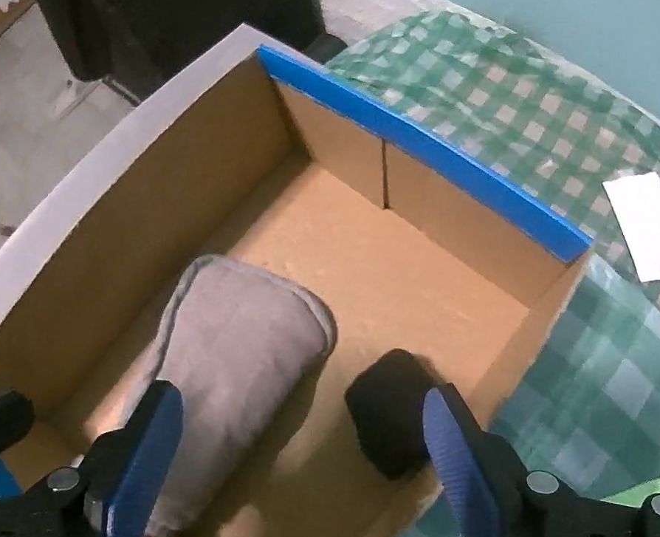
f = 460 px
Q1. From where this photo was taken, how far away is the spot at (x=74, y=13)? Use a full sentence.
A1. The depth of the spot at (x=74, y=13) is 69.4 cm.

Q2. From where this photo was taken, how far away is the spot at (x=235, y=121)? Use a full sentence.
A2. The depth of the spot at (x=235, y=121) is 28.1 cm.

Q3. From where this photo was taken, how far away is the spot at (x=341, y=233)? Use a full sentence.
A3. The depth of the spot at (x=341, y=233) is 32.2 cm.

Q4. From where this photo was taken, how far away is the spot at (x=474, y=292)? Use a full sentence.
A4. The depth of the spot at (x=474, y=292) is 29.4 cm.

